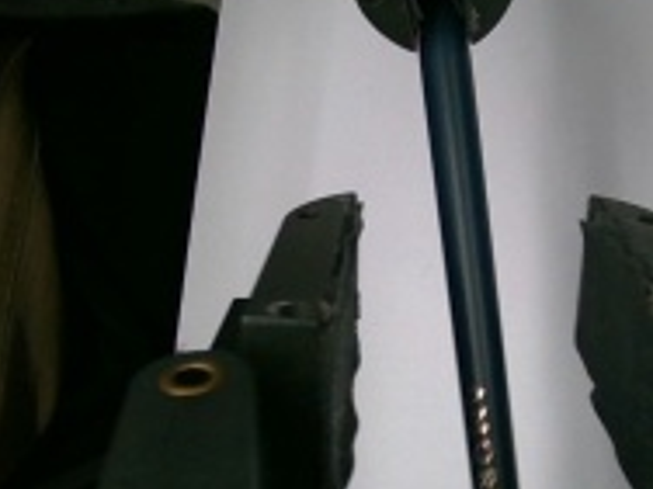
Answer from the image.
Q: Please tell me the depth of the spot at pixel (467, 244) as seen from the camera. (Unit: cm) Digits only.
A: 11.0
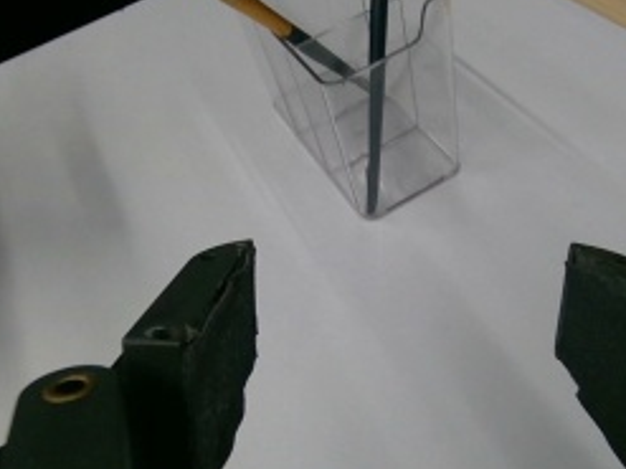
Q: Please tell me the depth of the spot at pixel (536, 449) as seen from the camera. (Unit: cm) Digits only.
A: 19.4
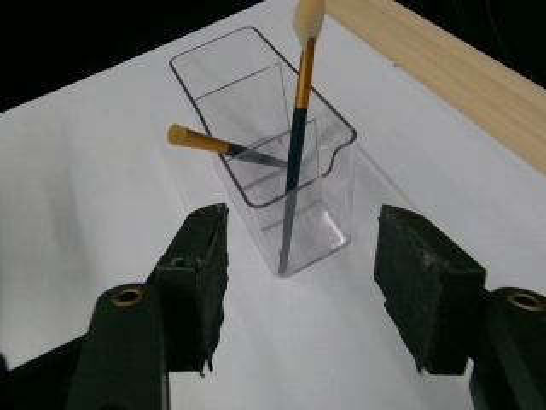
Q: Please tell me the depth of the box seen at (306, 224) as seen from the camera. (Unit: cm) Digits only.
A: 21.3
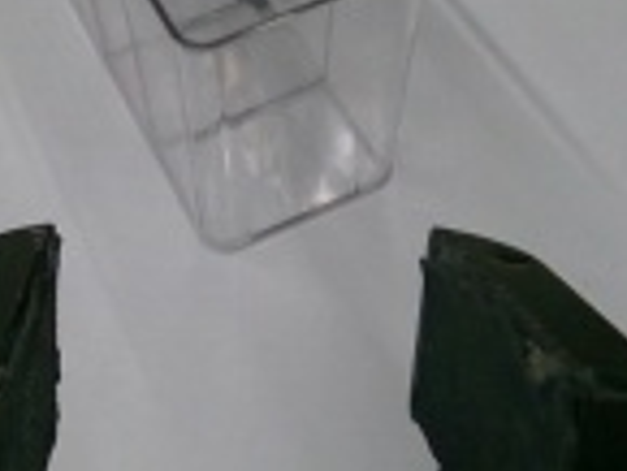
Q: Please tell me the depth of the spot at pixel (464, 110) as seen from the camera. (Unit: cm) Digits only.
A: 29.8
